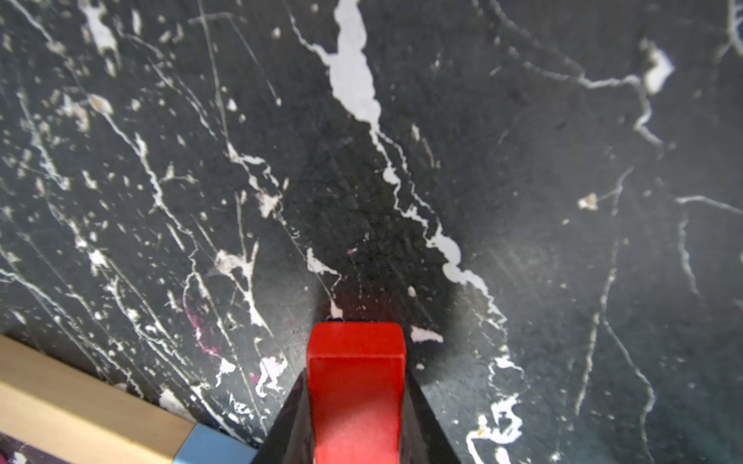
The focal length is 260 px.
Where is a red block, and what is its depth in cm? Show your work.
Pixel: (354, 352)
Opposite edges: (309, 393), (403, 393)
Apparent span = 403 - 309 = 94 px
Physical span ≈ 2.8 cm
Distance from the camera = focal length * physical span / apparent span = 260 * 2.8 / 94 = 7.7 cm
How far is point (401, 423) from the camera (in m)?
0.082
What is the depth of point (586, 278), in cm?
7.8
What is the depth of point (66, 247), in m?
0.092
